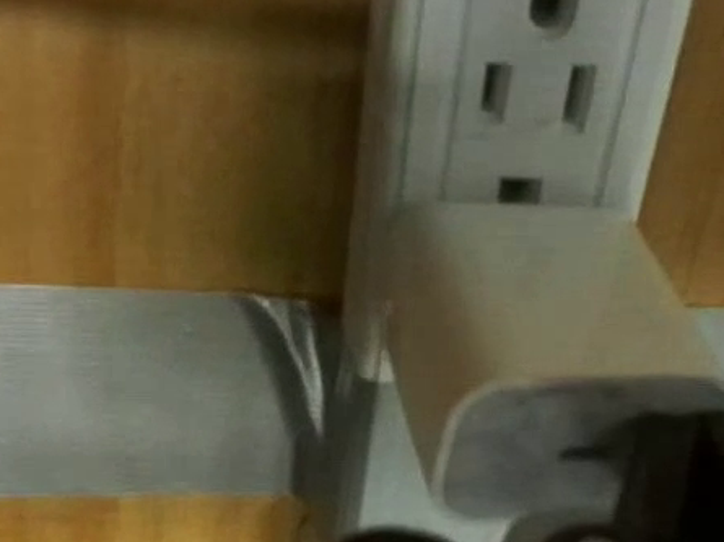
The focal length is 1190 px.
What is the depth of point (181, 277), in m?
0.22
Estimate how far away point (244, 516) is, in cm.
25.8
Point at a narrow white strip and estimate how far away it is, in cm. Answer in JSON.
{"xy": [531, 59], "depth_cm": 17.7}
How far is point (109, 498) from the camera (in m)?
0.25
